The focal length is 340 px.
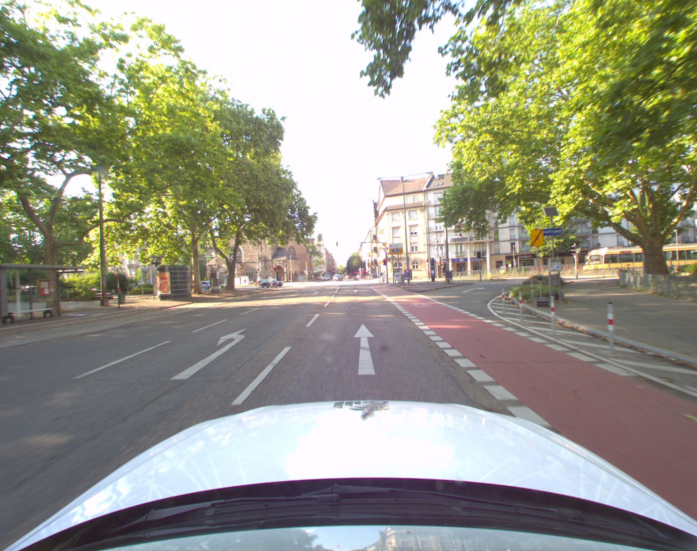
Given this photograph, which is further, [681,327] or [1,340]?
[1,340]

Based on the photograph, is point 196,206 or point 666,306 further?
point 196,206

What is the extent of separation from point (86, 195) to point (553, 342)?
26744 mm

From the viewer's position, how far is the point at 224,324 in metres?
11.0

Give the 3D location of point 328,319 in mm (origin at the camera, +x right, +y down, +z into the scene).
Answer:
(-635, 1429, 11204)

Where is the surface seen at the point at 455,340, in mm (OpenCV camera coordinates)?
(2371, 1419, 7344)

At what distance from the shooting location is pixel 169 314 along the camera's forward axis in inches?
691

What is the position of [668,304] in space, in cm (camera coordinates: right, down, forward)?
(1033, 93, 1058)

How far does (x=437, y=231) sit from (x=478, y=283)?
41.1m

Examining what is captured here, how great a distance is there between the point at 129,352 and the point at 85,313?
48.5 feet

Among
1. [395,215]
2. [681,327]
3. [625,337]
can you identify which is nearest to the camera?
[625,337]

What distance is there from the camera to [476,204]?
26.7 metres

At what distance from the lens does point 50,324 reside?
14.0 metres

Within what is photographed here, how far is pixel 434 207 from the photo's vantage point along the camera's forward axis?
71.0m

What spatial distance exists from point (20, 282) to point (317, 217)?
105 feet

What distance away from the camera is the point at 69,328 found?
42.8 ft

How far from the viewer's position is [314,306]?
53.0 feet

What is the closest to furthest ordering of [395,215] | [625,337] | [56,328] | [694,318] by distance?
[625,337]
[694,318]
[56,328]
[395,215]

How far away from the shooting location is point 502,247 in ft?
228

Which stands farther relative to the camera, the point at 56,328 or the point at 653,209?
the point at 653,209

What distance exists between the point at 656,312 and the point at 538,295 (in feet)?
15.6

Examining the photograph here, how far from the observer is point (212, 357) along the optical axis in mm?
6367

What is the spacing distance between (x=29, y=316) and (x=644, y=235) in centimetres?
3689
